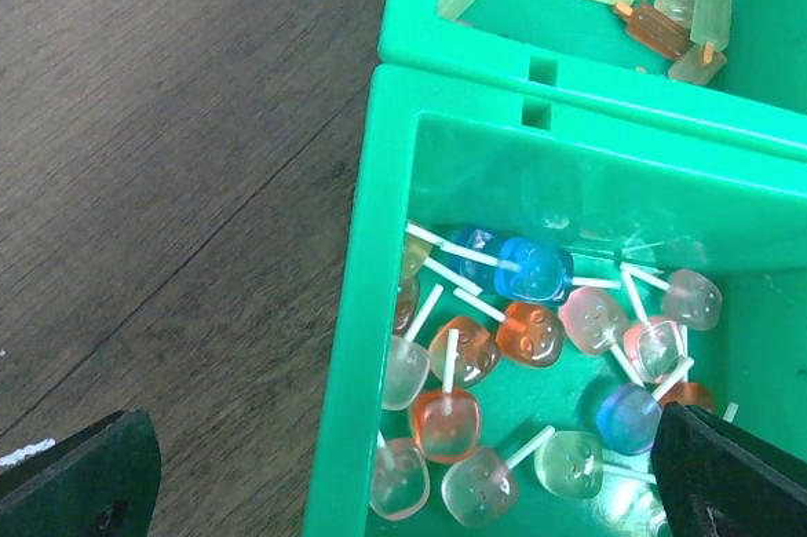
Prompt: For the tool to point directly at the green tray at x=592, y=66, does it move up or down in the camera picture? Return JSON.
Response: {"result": "up"}

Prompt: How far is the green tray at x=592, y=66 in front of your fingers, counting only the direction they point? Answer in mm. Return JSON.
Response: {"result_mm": 51}

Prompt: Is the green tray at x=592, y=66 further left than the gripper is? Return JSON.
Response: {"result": false}

